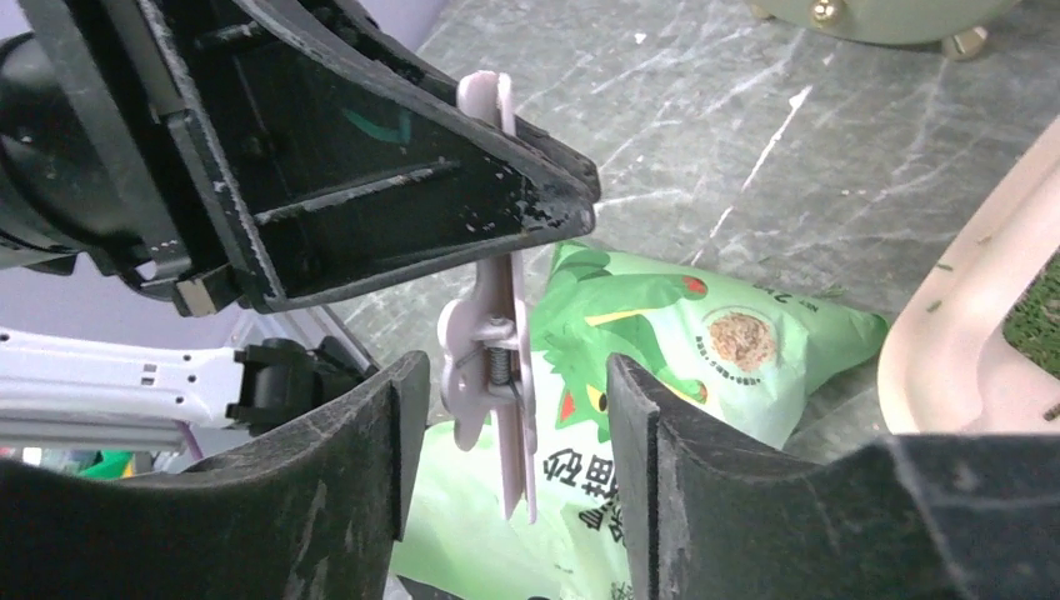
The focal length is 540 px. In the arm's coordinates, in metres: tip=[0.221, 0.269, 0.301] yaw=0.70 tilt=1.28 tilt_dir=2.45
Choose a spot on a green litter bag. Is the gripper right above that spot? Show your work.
Green litter bag: pixel (741, 344)
Going straight down, the gripper lands at: (518, 365)
Error right in the picture ~ 0.023 m
Error up in the picture ~ 0.052 m
Picture right, in the arm's axes = (cos(yaw), sin(yaw)) = (cos(0.70), sin(0.70)) = (0.765, 0.644)
Picture up, in the arm's axes = (-sin(yaw), cos(yaw)) = (-0.644, 0.765)
Move = error right * picture right + error up * picture up = 0.023 * (0.765, 0.644) + 0.052 * (-0.644, 0.765) = (-0.016, 0.055) m
Goal = tip + move = (0.221, 0.269) + (-0.016, 0.055) = (0.205, 0.324) m
Distance to move = sqrt((-0.016)**2 + 0.055**2) = 0.057 m
Lined up (within 0.02 m)? 0.057 >= 0.02, so no
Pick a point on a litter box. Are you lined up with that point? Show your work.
Litter box: pixel (961, 386)
Going straight down, the gripper lands at: (518, 365)
Error right in the picture ~ 0.120 m
Error up in the picture ~ 0.015 m (measured in the arm's xy plane; from this camera angle, the point appears below the landing spot)
Picture right, in the arm's axes = (cos(yaw), sin(yaw)) = (cos(0.70), sin(0.70)) = (0.765, 0.644)
Picture up, in the arm's axes = (-sin(yaw), cos(yaw)) = (-0.644, 0.765)
Move = error right * picture right + error up * picture up = 0.120 * (0.765, 0.644) + 0.015 * (-0.644, 0.765) = (0.082, 0.089) m
Goal = tip + move = (0.221, 0.269) + (0.082, 0.089) = (0.303, 0.358) m
Distance to move = sqrt(0.082**2 + 0.089**2) = 0.121 m
Lined up (within 0.02 m)? 0.121 >= 0.02, so no
